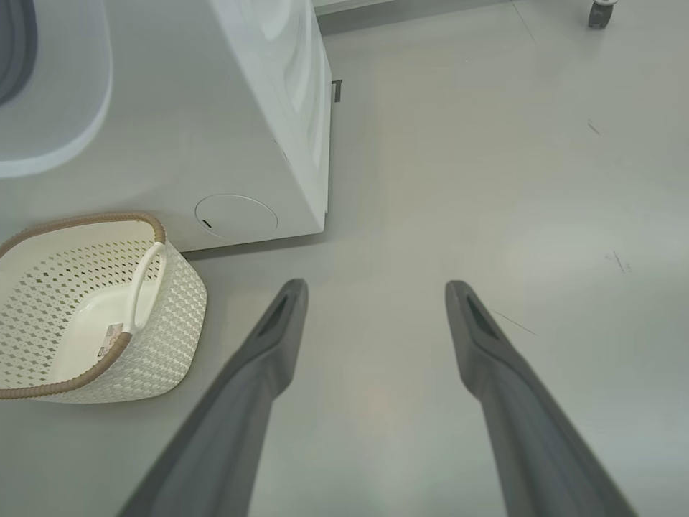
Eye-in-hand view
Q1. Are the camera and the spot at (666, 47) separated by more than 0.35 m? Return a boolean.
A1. True

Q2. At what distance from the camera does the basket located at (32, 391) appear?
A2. It's about 0.329 m away.

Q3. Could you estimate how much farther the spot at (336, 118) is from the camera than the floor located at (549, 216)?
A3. 0.208 m.

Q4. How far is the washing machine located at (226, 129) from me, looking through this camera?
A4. Maybe 0.346 m.

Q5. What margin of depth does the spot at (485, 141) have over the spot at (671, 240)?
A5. by 0.155 m

